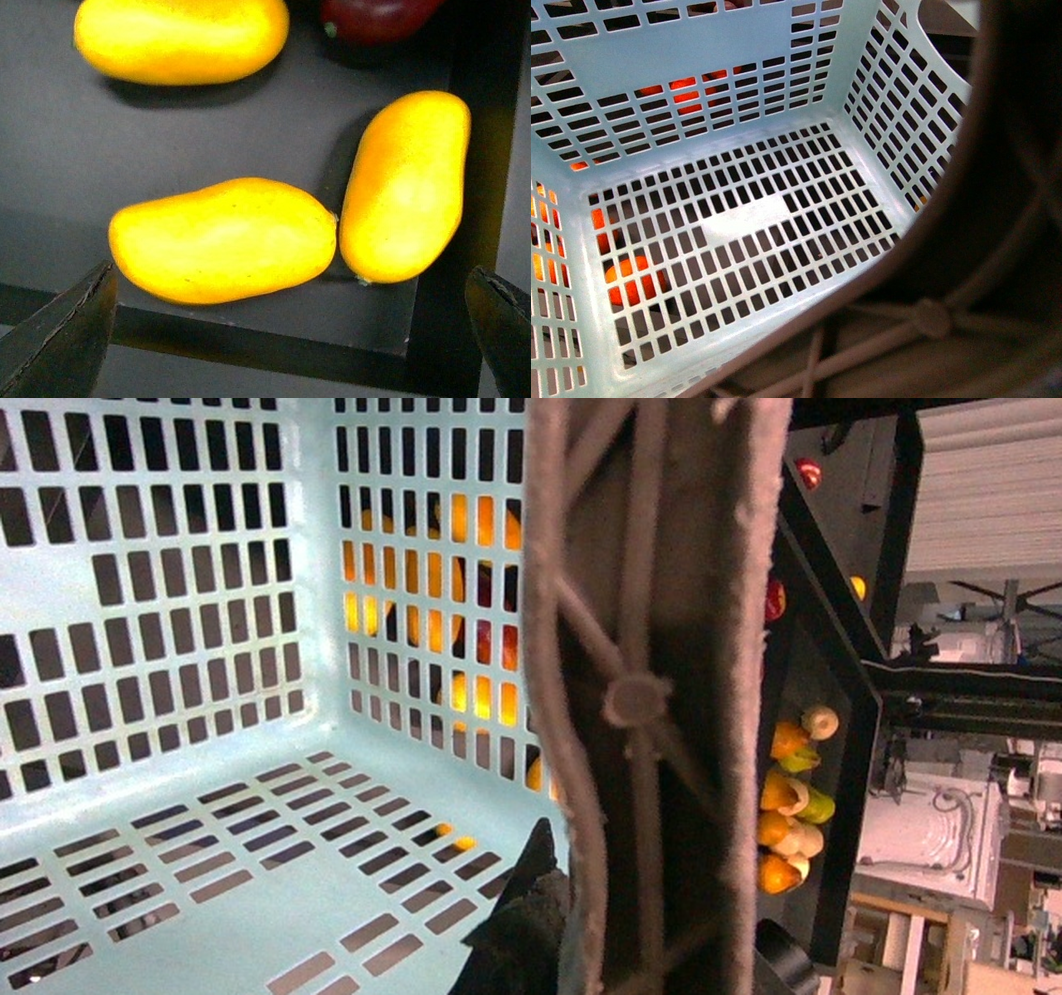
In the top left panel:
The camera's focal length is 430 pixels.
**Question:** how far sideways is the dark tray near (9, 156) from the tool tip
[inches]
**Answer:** Left by 5.9 inches

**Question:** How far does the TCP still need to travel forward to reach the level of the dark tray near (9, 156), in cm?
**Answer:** 14.3 centimetres

